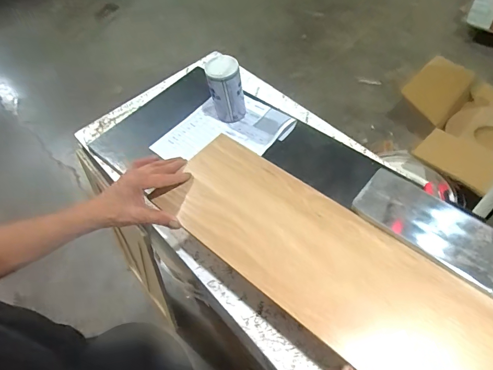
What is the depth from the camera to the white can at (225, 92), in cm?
74.5
